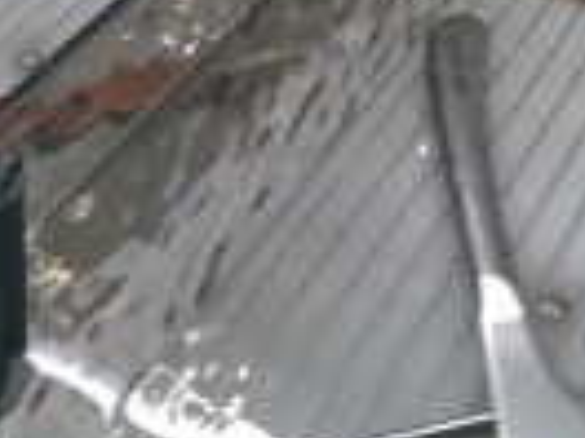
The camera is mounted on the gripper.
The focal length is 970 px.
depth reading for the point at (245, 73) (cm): 22.4
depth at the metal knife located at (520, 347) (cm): 23.9
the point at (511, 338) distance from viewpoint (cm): 24.1
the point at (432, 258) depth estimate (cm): 25.8
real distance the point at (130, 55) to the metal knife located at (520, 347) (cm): 11.6
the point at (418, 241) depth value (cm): 26.1
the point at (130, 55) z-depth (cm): 21.6
